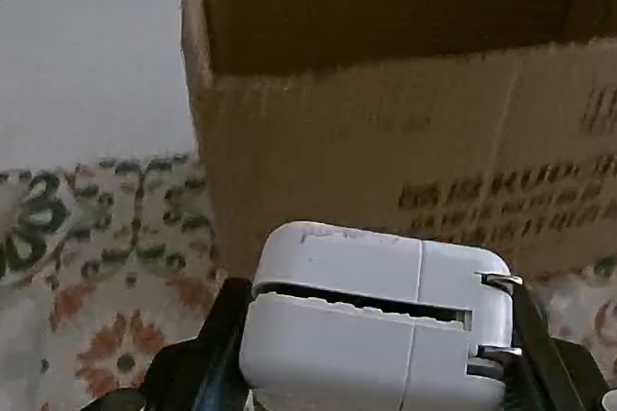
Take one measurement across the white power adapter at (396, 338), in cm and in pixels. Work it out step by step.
Physical span ≈ 4.1 cm
Edges: (247, 314), (500, 355)
Span in the image = sqrt((500 - 247)^2 + (355 - 314)^2) = 256 px
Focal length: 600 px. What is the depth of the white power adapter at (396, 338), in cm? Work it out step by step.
Distance = focal length * physical span / span in the image = 600 * 4.1 / 256 = 9.6 cm
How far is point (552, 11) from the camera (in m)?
0.359
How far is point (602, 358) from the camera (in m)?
0.266
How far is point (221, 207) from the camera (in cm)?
20.3
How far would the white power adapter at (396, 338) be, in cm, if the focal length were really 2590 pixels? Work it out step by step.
Distance = focal length * physical span / span in the image = 2590 * 4.1 / 256 = 41.5 cm
